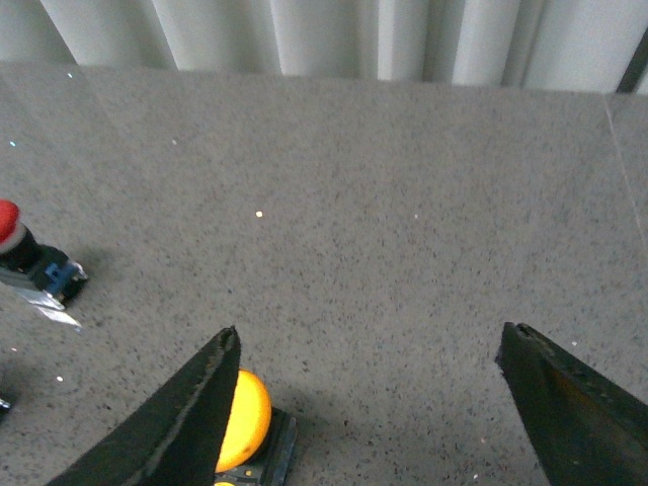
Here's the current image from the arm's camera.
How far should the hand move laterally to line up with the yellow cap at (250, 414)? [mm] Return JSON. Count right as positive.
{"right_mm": -35}
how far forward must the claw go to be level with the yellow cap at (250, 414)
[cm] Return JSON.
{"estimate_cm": 2.3}
